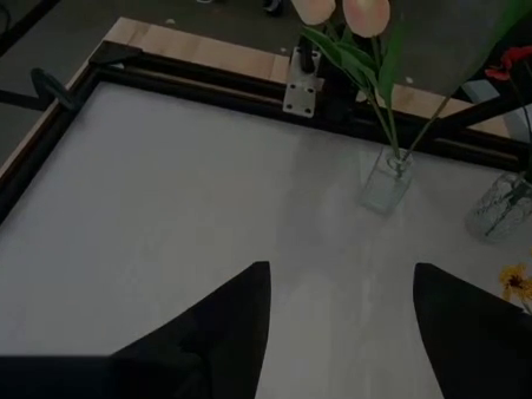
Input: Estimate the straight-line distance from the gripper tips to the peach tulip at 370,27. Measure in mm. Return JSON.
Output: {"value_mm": 245}
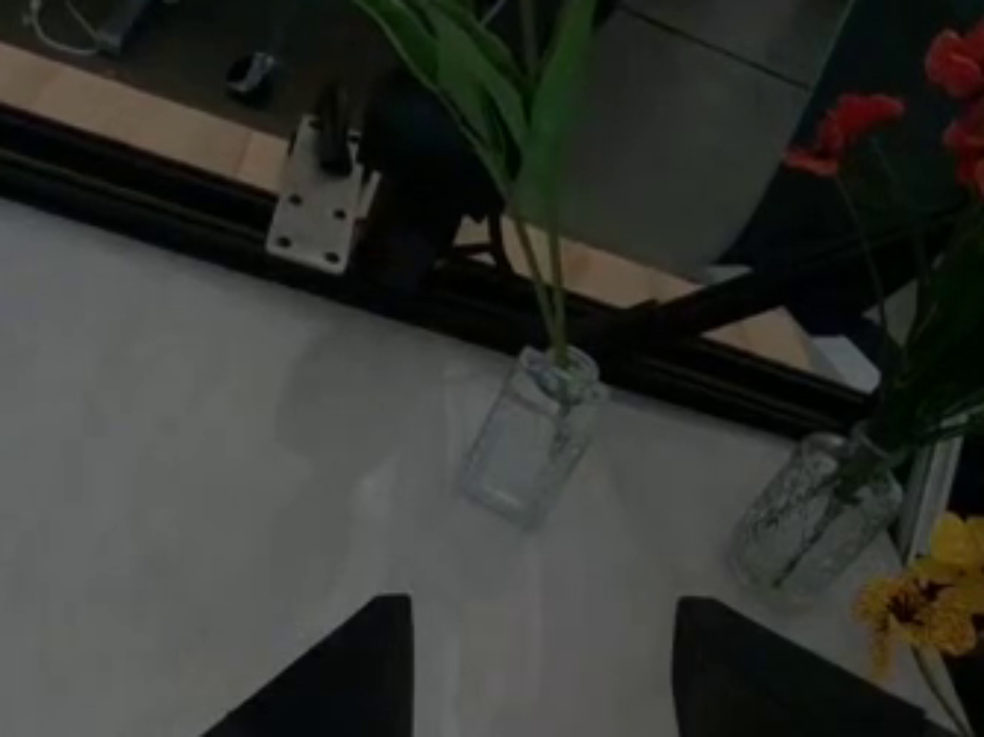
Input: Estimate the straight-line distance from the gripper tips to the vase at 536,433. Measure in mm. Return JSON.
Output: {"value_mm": 379}
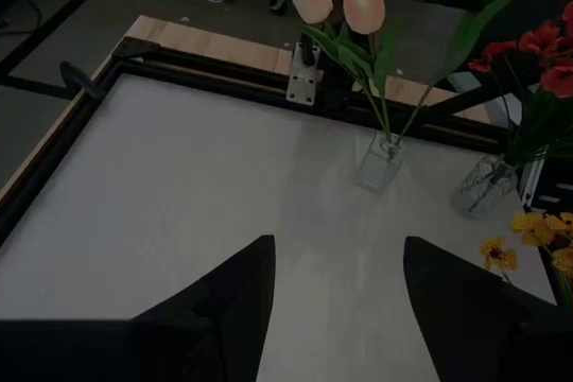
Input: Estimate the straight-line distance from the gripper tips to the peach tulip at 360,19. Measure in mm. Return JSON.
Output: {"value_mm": 237}
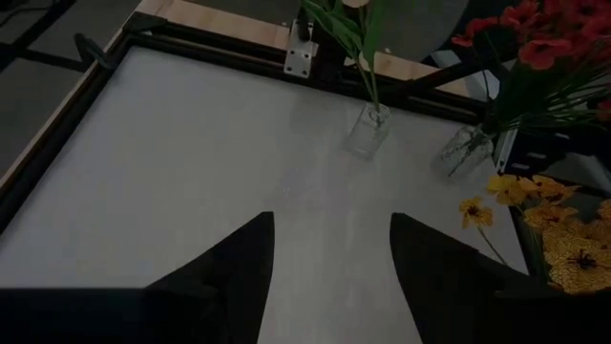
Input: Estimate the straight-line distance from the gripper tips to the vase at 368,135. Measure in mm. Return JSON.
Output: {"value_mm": 414}
